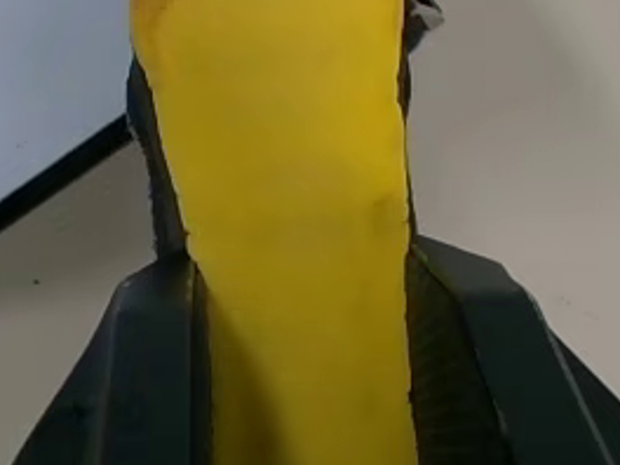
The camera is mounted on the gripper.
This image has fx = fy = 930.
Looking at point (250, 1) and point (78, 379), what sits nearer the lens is point (78, 379).
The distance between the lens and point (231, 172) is 92 mm.
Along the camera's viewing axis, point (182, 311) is 81 mm out.
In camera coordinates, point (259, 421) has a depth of 91 mm.
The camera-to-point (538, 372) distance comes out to 73 mm.
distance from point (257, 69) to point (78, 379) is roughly 37 mm
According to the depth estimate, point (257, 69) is 94 mm from the camera.
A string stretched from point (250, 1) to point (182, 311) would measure 34 mm.
